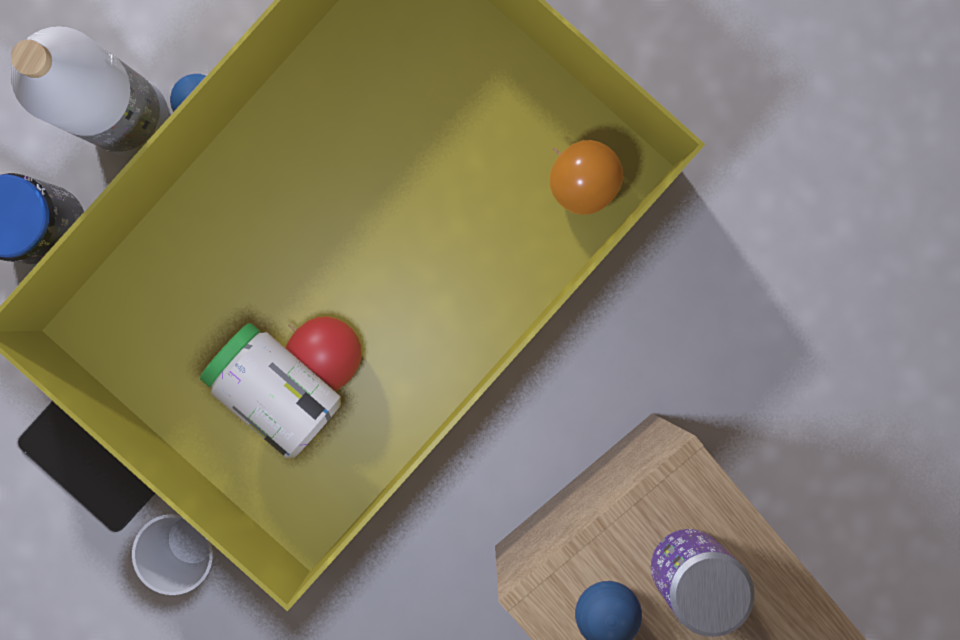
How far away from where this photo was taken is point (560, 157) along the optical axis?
1.343 m

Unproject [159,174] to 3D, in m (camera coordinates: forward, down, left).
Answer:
(1.329, -0.150, 0.331)

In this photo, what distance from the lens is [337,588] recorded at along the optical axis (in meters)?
1.401

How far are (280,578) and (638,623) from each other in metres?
0.395

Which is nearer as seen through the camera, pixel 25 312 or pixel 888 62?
pixel 25 312

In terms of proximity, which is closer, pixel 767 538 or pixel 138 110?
pixel 767 538

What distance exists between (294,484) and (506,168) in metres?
0.414

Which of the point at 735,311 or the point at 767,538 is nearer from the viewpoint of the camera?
the point at 767,538

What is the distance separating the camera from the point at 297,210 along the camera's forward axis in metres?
1.399

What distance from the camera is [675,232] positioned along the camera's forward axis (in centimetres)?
140.2

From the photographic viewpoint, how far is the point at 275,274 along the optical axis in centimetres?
139.9

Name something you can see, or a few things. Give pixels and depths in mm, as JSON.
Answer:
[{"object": "can", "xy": [702, 583], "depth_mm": 999}, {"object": "phone", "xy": [84, 468], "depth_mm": 1393}]

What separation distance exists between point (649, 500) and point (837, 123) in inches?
20.68

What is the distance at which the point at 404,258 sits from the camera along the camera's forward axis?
139.9 cm

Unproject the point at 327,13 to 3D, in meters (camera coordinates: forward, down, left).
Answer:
(1.400, -0.333, 0.166)

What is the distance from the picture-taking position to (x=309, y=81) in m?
1.400

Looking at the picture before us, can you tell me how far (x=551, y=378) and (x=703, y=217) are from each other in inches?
9.50

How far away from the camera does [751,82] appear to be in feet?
4.602
